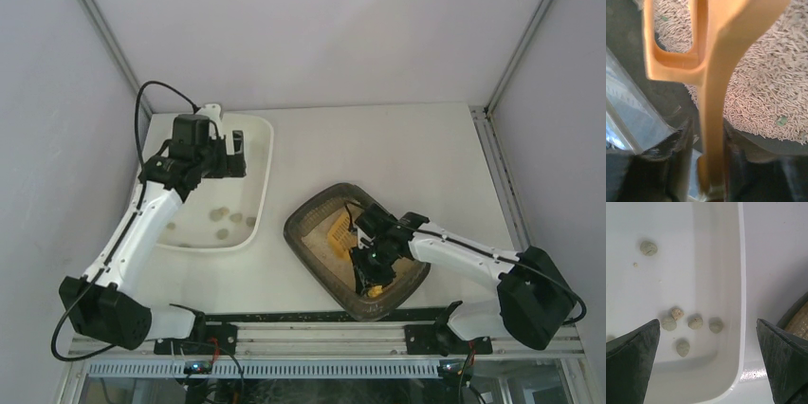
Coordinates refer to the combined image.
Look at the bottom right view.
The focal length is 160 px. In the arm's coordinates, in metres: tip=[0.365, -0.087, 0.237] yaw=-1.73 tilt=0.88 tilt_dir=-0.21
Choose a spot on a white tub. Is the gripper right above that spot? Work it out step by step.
White tub: pixel (740, 286)
Going straight down, the gripper lands at: (703, 312)
Offset right in the picture ≈ 0.064 m
Offset up in the picture ≈ 0.048 m
Picture right, in the arm's axes = (cos(yaw), sin(yaw)) = (cos(-1.73), sin(-1.73)) = (-0.159, -0.987)
Picture up, in the arm's axes = (-sin(yaw), cos(yaw)) = (0.987, -0.159)
Move = offset right * picture right + offset up * picture up = 0.064 * (-0.159, -0.987) + 0.048 * (0.987, -0.159) = (0.037, -0.071) m
Target = tip + move = (0.365, -0.087) + (0.037, -0.071) = (0.402, -0.158) m
Length of the move = sqrt(0.037^2 + (-0.071)^2) = 0.080 m
Lined up (within 0.02 m)? 0.080 >= 0.02, so no
